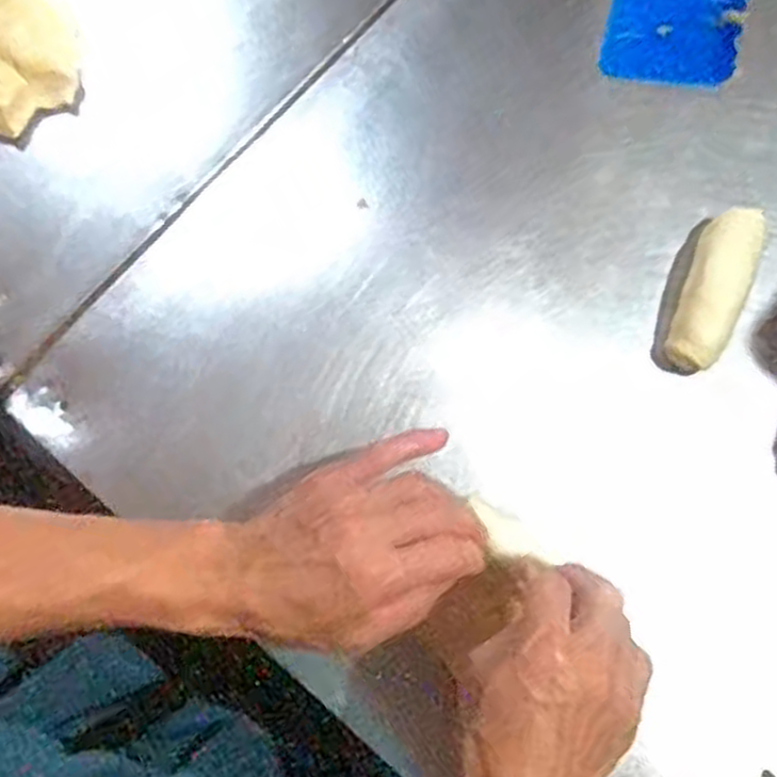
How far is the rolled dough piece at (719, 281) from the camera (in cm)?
51.3
